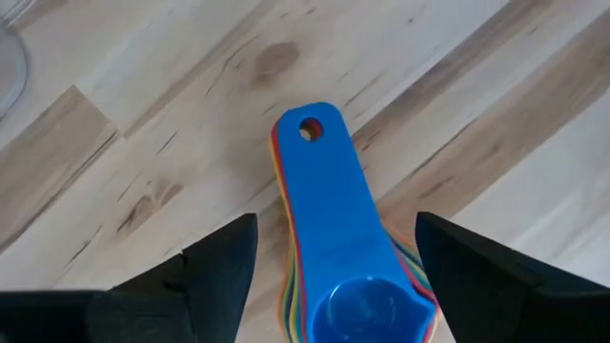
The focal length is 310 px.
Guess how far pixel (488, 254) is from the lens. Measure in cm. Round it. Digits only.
7
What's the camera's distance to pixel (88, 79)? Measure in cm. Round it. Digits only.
18
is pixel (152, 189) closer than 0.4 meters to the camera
yes
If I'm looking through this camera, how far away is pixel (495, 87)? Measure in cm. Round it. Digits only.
20
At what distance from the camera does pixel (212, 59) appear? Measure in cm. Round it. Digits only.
19
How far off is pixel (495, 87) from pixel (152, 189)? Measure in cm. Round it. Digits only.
23
